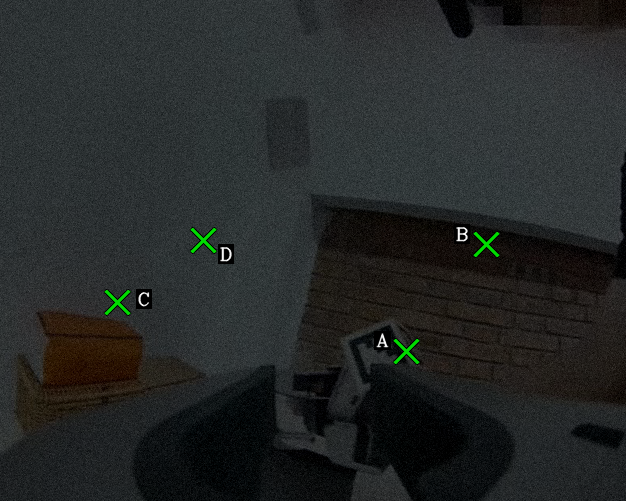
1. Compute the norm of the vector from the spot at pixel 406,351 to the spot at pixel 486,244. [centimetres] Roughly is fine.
72 centimeters.
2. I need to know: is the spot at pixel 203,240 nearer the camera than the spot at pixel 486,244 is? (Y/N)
Y.
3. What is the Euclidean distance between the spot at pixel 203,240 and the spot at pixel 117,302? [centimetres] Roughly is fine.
25 centimeters.
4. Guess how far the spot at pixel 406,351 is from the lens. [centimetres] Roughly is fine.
23 centimeters.
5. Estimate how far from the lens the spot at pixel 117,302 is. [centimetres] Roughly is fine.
37 centimeters.
